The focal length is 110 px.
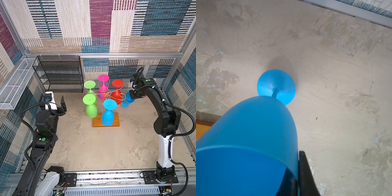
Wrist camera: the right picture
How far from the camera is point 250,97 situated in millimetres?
247

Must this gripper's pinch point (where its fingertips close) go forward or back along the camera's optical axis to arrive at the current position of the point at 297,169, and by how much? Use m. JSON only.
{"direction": "back", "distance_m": 0.024}

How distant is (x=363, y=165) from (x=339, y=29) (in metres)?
0.313

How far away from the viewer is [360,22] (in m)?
0.249

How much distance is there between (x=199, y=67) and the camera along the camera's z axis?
9.37 inches

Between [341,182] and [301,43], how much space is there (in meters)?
0.326

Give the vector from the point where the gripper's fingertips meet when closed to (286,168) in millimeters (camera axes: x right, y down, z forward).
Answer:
(-7, -5, -20)

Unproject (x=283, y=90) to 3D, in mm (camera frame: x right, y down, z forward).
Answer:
(-20, -14, 215)

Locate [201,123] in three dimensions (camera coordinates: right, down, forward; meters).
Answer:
(-0.187, 0.048, 0.232)

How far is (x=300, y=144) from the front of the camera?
25.9 centimetres

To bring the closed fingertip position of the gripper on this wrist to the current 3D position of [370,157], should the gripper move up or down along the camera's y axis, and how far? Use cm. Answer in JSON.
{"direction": "down", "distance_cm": 8.9}

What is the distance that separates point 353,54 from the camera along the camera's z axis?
9.96 inches

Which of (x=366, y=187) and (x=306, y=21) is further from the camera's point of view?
(x=366, y=187)

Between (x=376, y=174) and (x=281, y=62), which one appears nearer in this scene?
(x=281, y=62)

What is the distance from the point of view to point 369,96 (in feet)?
0.857

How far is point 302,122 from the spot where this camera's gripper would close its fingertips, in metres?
0.163

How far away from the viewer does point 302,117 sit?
0.838 ft

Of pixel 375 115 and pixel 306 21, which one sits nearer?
pixel 306 21

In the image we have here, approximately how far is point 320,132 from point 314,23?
233 millimetres

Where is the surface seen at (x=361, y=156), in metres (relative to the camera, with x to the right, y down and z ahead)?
(0.169, 0.135, 0.269)

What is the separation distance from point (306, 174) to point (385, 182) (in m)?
0.348

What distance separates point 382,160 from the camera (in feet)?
0.898

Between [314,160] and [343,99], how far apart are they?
152mm

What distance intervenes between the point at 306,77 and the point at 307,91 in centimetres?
3.0

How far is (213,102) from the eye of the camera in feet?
0.799
